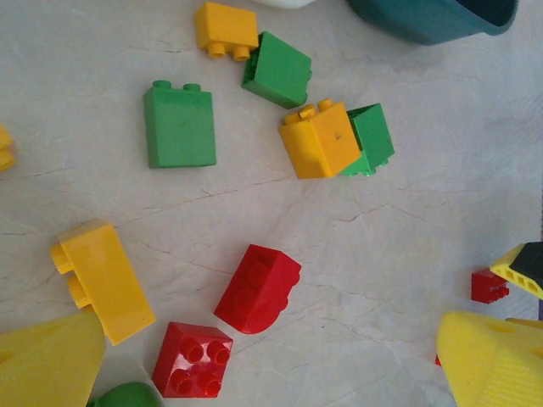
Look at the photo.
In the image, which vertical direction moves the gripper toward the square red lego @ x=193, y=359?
down
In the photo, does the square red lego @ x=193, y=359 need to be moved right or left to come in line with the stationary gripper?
right
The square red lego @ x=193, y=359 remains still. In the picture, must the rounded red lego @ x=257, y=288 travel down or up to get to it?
down
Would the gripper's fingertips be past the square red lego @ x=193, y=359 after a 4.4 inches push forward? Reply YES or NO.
YES
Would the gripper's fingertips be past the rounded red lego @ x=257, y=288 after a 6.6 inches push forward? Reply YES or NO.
YES
